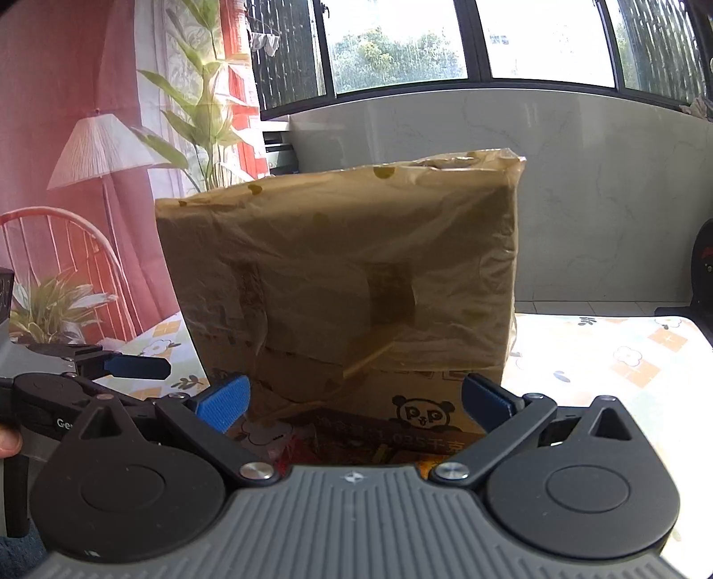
shallower of the spot at (469, 146) and the spot at (435, 248)	The spot at (435, 248)
distance camera to the spot at (263, 192)	8 inches
the spot at (160, 91) depth estimate	21 inches
the spot at (262, 101) depth	63 inches
the spot at (583, 81) camera distance	41 inches
the spot at (583, 81) → the spot at (469, 146) length	29 inches
estimated 3D distance, the spot at (435, 248) to the spot at (160, 91)	28 inches
lens-to-spot at (549, 339) distance	14 inches
